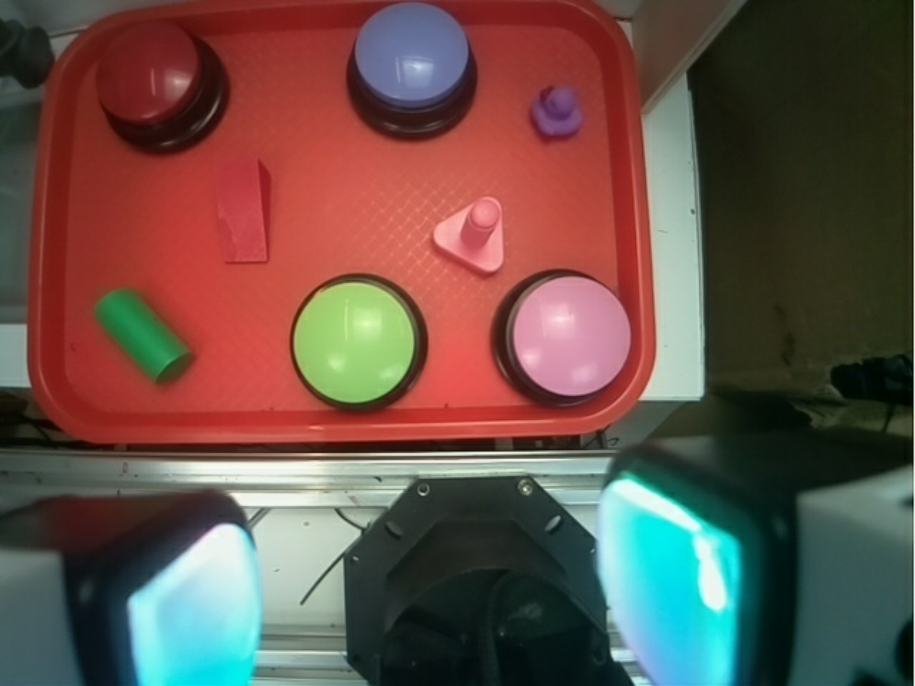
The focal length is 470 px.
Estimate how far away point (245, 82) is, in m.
0.30
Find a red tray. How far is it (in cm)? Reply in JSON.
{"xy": [631, 216], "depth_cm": 29.8}
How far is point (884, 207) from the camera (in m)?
0.23
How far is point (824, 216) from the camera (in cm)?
26.6
